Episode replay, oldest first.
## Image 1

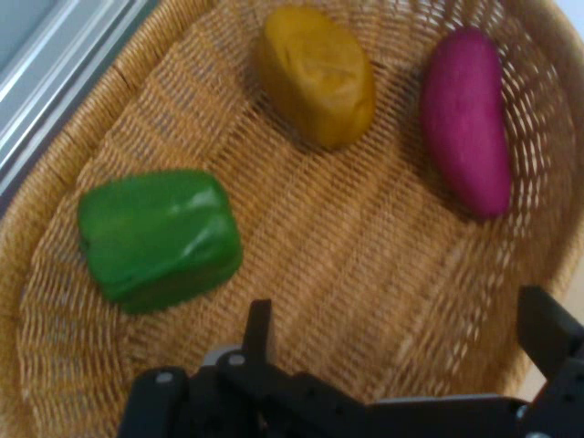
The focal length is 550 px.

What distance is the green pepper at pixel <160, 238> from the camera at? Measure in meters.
The green pepper at pixel <160, 238> sits about 0.284 m away.
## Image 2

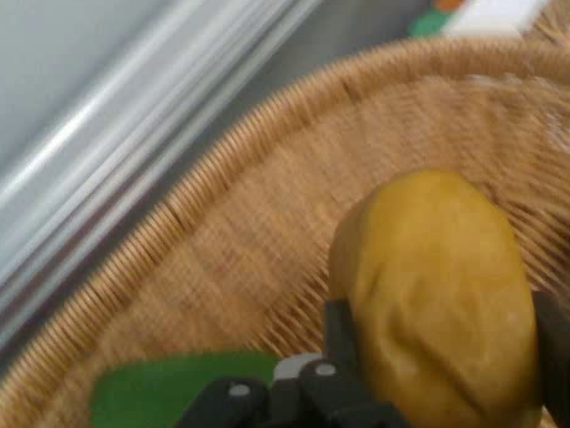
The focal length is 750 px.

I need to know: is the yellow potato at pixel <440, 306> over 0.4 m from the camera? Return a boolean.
false
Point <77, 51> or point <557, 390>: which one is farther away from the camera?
Point <77, 51> lies farther out.
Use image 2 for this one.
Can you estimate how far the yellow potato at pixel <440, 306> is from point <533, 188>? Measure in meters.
They're about 0.205 m apart.
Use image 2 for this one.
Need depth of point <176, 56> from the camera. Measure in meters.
The depth is 0.514 m.
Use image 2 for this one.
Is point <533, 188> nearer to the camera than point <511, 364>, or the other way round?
That would be point <511, 364>.
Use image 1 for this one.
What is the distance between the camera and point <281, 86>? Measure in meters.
It's about 0.326 m away.
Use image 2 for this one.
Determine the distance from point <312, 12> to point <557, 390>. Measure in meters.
Estimated: 0.456 m.
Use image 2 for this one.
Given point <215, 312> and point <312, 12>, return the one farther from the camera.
Point <312, 12> is further.
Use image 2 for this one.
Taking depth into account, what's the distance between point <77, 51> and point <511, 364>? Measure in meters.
approx 0.416 m
